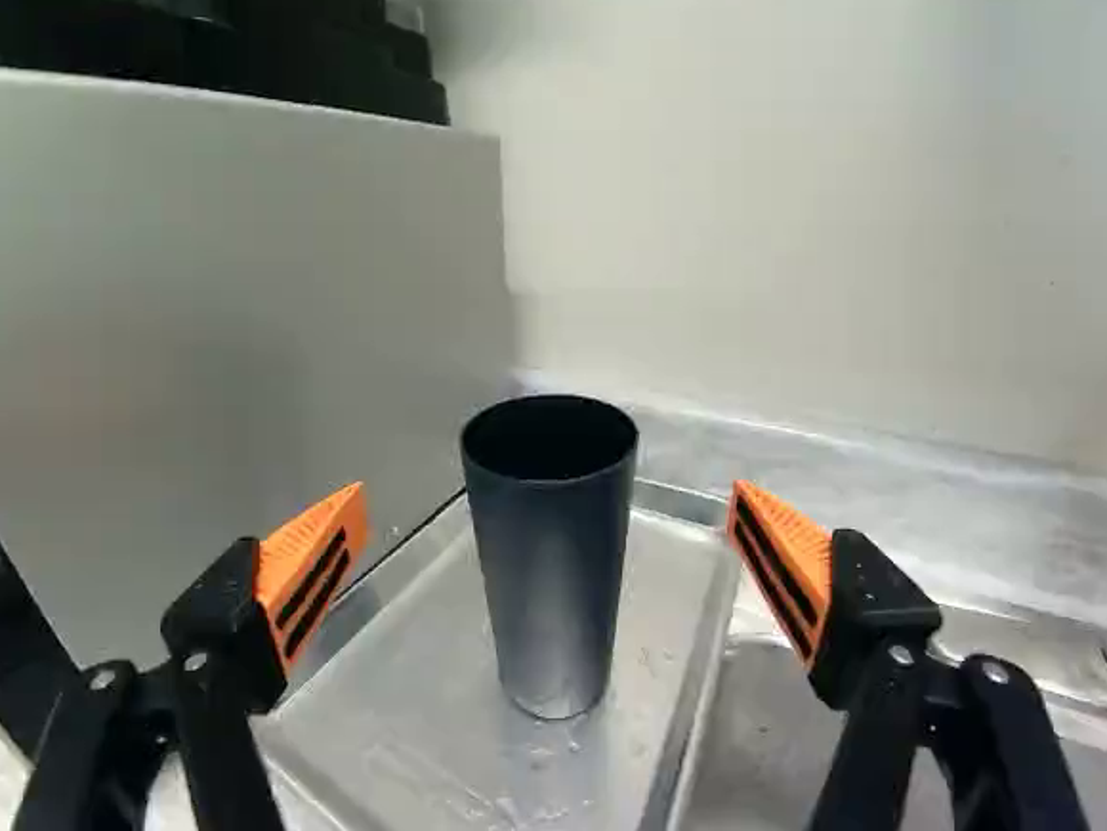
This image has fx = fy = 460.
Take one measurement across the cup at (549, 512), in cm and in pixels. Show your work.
True size ≈ 18.3 cm
Edge pixels: (549, 396), (549, 719)
Size in pixels = 719 − 396 = 323 px
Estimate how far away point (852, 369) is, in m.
0.365
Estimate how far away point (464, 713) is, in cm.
26.7
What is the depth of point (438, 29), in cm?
43.0
